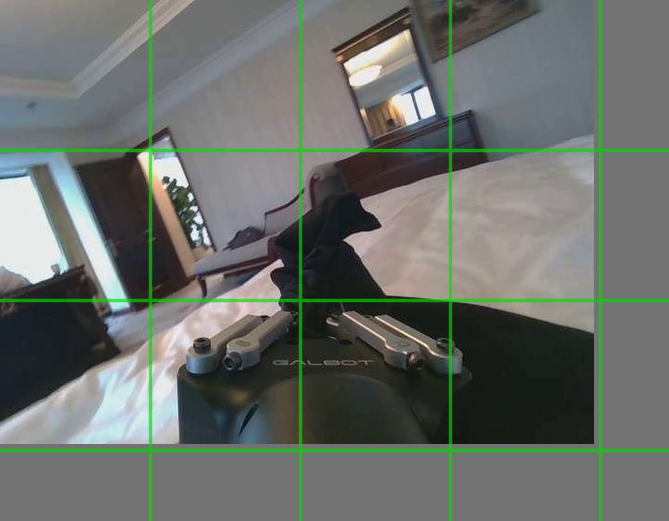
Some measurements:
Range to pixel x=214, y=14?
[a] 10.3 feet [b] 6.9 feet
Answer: a
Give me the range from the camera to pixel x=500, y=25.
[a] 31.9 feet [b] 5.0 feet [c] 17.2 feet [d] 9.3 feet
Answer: d
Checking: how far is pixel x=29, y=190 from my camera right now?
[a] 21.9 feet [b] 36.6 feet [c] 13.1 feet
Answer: c
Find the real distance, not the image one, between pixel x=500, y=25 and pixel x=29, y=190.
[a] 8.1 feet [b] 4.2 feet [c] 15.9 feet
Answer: c
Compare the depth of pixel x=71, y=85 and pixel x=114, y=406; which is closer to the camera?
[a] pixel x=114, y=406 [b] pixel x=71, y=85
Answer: a
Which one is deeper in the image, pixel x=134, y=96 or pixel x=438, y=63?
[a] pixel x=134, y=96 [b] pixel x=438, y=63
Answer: a
